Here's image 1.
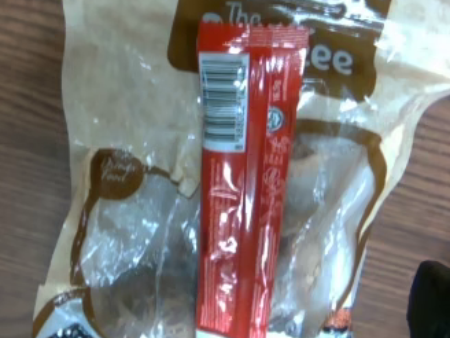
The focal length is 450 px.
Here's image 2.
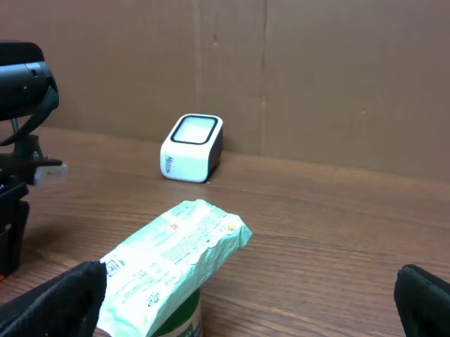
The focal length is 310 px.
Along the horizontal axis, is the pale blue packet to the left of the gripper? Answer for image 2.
yes
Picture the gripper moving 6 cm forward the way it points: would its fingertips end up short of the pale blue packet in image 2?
yes
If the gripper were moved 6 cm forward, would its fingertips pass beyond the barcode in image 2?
no
